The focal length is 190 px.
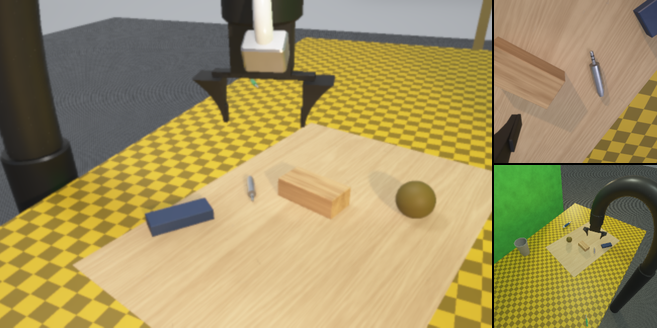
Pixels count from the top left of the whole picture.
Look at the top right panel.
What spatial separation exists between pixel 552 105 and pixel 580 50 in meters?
0.071

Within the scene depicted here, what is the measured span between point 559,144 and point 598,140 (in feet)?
0.162

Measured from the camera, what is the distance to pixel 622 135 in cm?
24.2

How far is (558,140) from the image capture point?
239mm

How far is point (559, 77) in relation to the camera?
173mm

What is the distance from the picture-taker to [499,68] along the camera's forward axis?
0.528 ft

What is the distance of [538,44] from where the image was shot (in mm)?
179

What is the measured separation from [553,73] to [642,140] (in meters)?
0.154

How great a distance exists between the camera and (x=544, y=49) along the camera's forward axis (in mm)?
181

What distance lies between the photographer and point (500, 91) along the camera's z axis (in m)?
0.199

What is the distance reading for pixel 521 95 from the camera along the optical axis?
0.175m

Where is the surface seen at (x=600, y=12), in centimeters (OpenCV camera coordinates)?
(2.2, -6.1, 17.0)

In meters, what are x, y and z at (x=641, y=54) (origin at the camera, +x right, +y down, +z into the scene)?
(0.064, -0.027, 0.192)

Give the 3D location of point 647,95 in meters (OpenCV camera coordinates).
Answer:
(0.079, 0.015, 0.215)

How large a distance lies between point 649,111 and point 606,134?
2.25 inches

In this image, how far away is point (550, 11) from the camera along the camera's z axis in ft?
0.542
